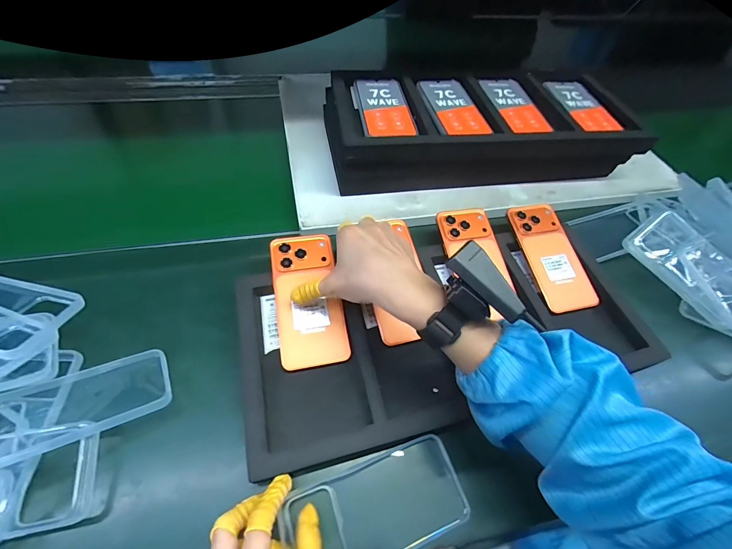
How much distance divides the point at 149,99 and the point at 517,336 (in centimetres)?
85.0

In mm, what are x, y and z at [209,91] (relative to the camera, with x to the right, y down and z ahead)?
(-337, -396, 730)

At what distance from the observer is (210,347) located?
0.396 m

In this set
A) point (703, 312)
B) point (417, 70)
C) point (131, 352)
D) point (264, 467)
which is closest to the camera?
point (264, 467)

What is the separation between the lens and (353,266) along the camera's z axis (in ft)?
1.044

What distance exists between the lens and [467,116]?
53.8cm

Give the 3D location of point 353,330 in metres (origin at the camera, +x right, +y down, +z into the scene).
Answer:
(-0.014, 0.064, 0.389)

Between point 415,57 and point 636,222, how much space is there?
52.83 inches

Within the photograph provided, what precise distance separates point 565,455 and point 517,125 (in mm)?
479

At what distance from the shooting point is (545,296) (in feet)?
1.455

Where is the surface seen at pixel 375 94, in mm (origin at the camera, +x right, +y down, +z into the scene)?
(15, -296, 555)

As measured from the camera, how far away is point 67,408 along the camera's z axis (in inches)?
13.39

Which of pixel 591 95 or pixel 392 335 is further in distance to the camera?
pixel 591 95

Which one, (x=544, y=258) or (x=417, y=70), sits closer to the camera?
(x=544, y=258)

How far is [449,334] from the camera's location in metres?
0.277

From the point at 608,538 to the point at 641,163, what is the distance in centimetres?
64.4

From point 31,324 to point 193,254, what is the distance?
187 mm

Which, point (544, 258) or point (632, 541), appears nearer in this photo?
point (632, 541)

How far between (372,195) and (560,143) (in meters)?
0.287

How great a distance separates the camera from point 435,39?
1.402 metres

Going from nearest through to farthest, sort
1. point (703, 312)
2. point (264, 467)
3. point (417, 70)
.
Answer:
point (264, 467) < point (703, 312) < point (417, 70)

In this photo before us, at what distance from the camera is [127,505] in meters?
0.312

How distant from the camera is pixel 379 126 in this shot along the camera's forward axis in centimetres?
50.2
